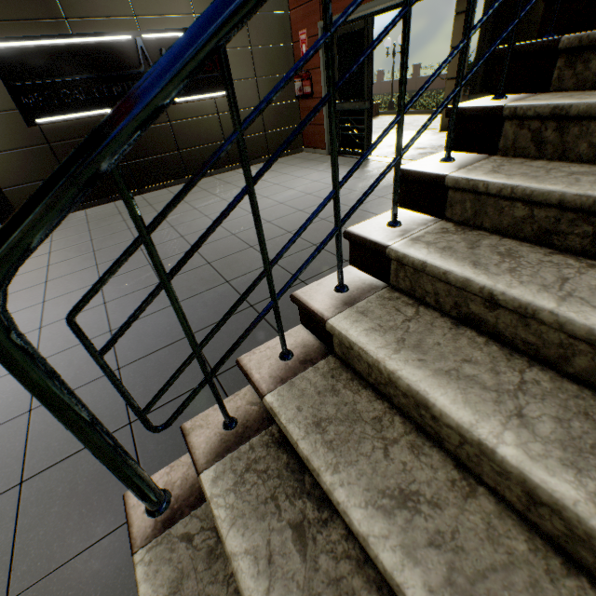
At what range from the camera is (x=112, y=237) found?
4129mm

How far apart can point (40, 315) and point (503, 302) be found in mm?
3421

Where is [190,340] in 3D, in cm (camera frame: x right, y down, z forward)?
(-32, 13, 89)

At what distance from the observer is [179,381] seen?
6.00 ft

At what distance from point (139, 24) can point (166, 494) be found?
682 cm

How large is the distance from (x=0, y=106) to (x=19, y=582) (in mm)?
6196

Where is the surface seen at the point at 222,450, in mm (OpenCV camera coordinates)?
(-273, 547, 1071)

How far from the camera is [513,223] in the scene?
97 cm

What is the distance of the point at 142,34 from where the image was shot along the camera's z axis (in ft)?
16.3

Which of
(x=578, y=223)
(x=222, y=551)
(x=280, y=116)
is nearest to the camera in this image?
(x=578, y=223)

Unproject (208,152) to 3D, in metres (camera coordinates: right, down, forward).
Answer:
(-1.90, -3.09, 6.32)

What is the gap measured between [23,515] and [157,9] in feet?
22.7

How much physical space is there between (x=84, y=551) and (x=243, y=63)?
747 cm

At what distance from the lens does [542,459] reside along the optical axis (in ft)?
1.98

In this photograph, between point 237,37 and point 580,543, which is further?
point 237,37

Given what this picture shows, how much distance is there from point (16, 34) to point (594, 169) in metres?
6.86

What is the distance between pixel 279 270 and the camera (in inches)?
110

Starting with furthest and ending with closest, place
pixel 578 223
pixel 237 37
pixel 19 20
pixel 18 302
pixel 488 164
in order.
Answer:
pixel 237 37 > pixel 19 20 > pixel 18 302 > pixel 488 164 > pixel 578 223

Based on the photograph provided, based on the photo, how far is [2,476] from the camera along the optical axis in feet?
4.83

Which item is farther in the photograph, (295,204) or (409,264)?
(295,204)

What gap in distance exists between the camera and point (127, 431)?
5.21 feet

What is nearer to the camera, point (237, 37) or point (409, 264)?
point (409, 264)

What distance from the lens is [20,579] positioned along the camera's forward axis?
3.69 ft
